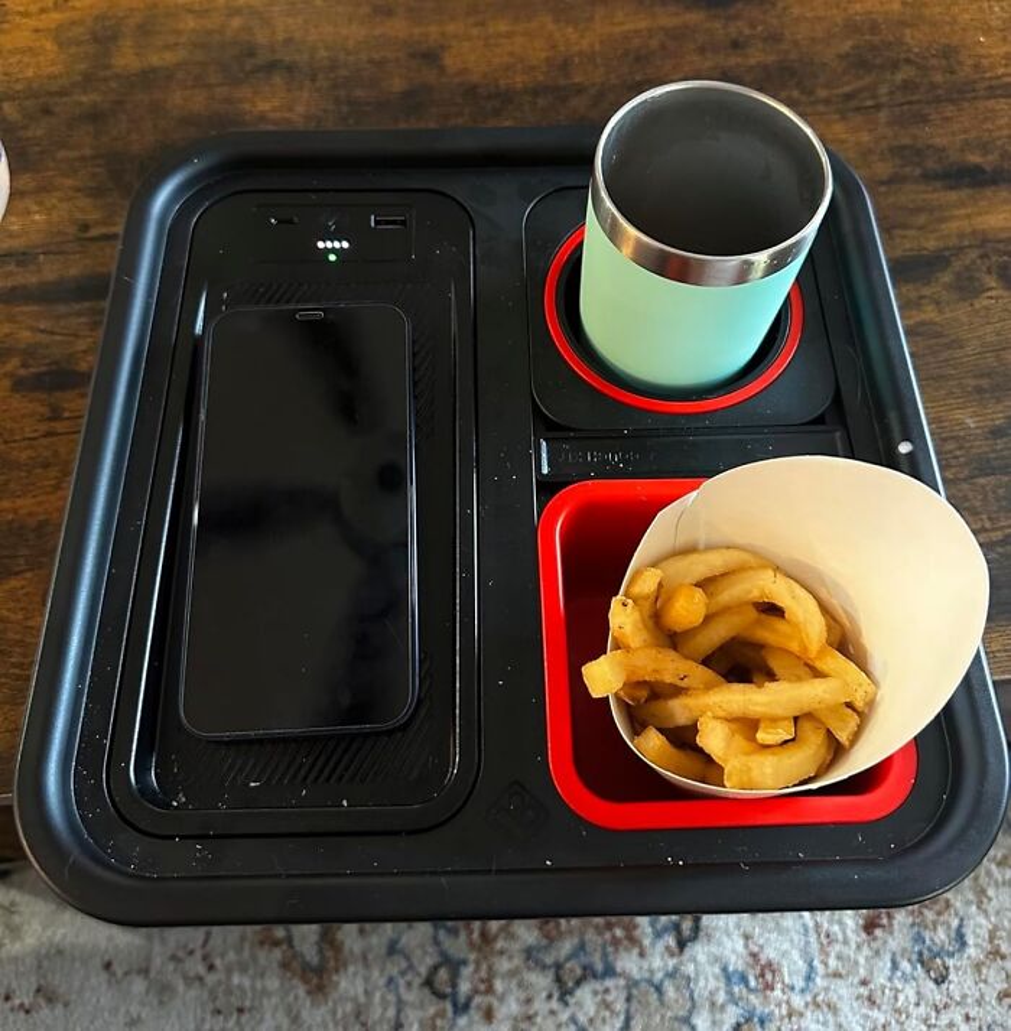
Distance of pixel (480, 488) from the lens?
54.3 centimetres
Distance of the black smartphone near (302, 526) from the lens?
52.8 centimetres
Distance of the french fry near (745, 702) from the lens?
47.3 centimetres
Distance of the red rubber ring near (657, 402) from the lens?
55.2 centimetres
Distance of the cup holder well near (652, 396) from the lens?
55.6 centimetres
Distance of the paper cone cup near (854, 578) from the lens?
49.8 centimetres
